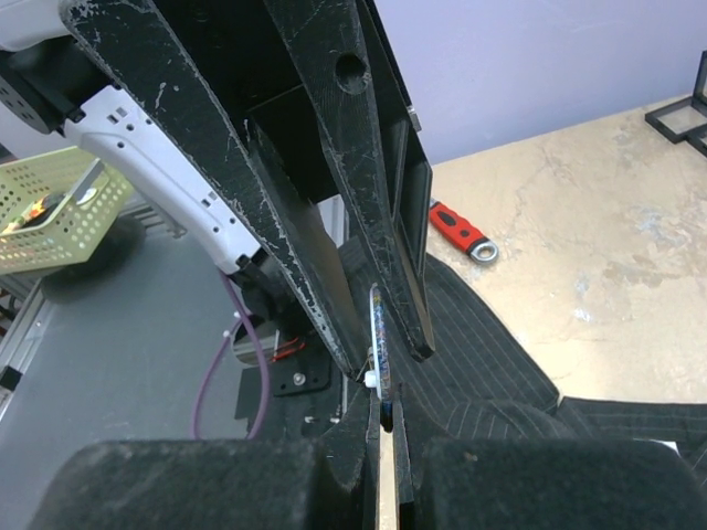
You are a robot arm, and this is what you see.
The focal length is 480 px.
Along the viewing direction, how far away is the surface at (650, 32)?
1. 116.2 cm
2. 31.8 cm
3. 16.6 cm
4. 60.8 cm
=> 4
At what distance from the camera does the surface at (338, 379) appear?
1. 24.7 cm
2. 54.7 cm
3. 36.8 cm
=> 2
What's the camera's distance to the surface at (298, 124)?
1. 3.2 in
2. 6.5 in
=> 2
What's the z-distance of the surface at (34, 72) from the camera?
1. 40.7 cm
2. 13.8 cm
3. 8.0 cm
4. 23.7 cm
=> 1
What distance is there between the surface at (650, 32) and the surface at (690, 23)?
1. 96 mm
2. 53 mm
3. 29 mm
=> 2
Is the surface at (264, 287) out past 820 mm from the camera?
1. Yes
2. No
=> 2
